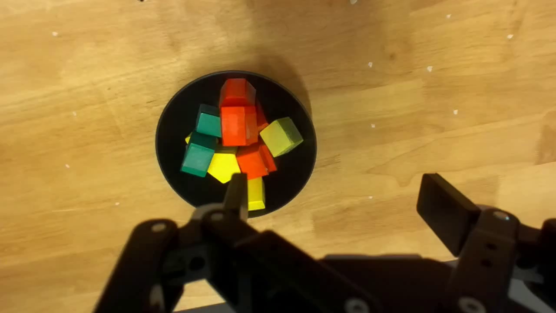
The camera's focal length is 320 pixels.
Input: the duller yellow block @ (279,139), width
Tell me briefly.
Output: Around 4.0 cm across.
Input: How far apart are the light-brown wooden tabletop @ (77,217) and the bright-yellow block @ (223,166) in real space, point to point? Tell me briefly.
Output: Roughly 23.8 cm in a straight line.
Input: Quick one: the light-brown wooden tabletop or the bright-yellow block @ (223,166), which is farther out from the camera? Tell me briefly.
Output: The light-brown wooden tabletop is further.
